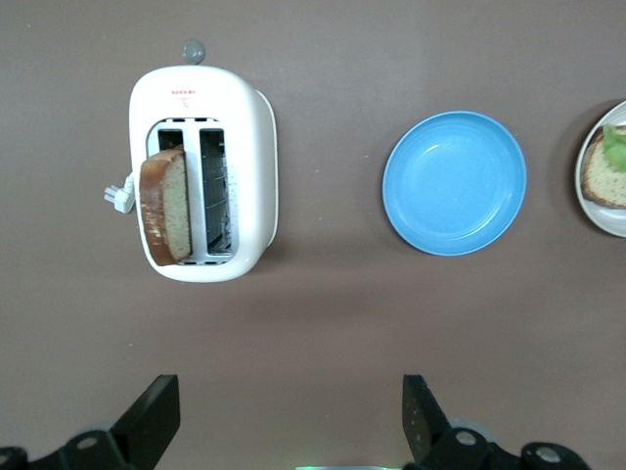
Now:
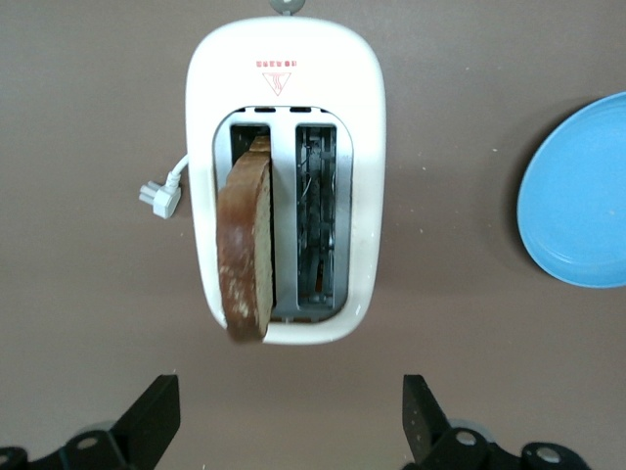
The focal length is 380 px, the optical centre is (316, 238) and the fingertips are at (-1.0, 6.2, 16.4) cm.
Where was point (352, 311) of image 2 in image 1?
[243, 255]
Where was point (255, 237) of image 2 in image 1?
[164, 189]
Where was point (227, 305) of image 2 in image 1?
[146, 229]
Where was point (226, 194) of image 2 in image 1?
[146, 163]
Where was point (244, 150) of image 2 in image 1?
[168, 147]
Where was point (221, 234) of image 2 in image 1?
[141, 185]
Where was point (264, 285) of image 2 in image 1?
[177, 229]
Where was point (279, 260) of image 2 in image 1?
[192, 220]
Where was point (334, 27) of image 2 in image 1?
[218, 70]
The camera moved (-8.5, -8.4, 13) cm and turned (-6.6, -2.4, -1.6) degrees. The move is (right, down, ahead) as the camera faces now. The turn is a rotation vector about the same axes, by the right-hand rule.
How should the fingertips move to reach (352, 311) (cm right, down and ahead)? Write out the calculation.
Match in image 1: (243, 255)
Lens distortion: small
With the camera's turn undone = (243, 255) rotated by (6.6, 2.4, 1.6) degrees = (259, 209)
Parallax in y = 209 - 311 = -102 px
Pixels from centre = 209 - 238 = -29 px
Depth = (focal length × move down - pixels from centre × move ahead) / parallax = (380 × (-8.4) - (-29) × 13) / (-102) = (-3192 - (-377)) / (-102) = -2815 / (-102) = 27.6 cm
Right of the camera = (x - centre x) × depth / focal length = (352 - 316) × 27.6 / 380 = 2.6 cm
Down from the camera = (y - centre y) × depth / focal length = (311 - 238) × 27.6 / 380 = 5.3 cm
From the fingertips = (right, down, depth) - fingertips = (2.6, 5.3, 27.6) - (-1.0, 6.2, 16.4) = (3.6, -0.9, 11.2) cm
Between the fingers? no
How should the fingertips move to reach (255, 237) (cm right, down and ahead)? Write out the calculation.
Match in image 1: (164, 189)
Lens distortion: small
With the camera's turn undone = (164, 189) rotated by (6.6, 2.4, 1.6) degrees = (181, 141)
Parallax in y = 141 - 237 = -96 px
Pixels from centre = 141 - 238 = -97 px
Depth = (focal length × move down - pixels from centre × move ahead) / parallax = (380 × (-8.4) - (-97) × 13) / (-96) = (-3192 - (-1261)) / (-96) = -1931 / (-96) = 20.1 cm
Right of the camera = (x - centre x) × depth / focal length = (255 - 316) × 20.1 / 380 = -3.2 cm
Down from the camera = (y - centre y) × depth / focal length = (237 - 238) × 20.1 / 380 = -0.1 cm
From the fingertips = (right, down, depth) - fingertips = (-3.2, -0.1, 20.1) - (-1.0, 6.2, 16.4) = (-2.2, -6.3, 3.7) cm
Between the fingers? no
